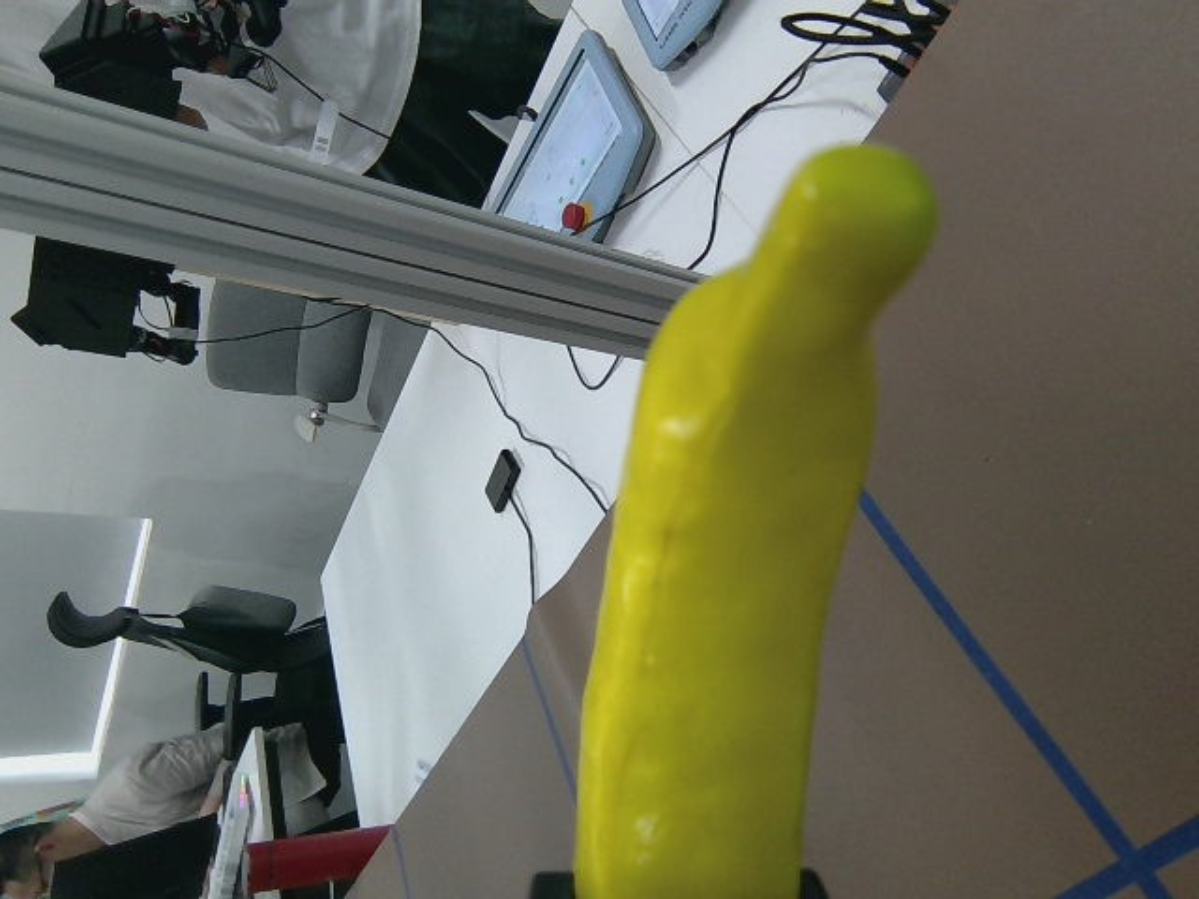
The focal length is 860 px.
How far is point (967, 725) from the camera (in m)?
0.46
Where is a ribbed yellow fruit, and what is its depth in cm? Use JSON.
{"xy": [755, 407], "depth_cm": 11.6}
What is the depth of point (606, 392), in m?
0.97
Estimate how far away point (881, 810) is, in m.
0.49
